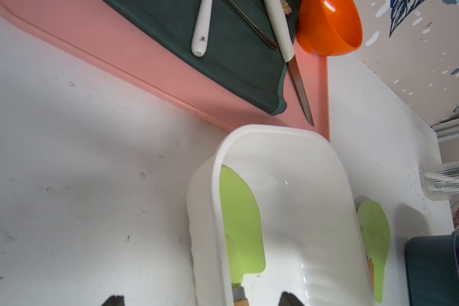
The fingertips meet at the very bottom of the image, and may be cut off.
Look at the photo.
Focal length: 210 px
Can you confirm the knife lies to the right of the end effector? Yes
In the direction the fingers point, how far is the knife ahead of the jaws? 286 mm forward.
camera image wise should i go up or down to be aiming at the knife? Should be up.
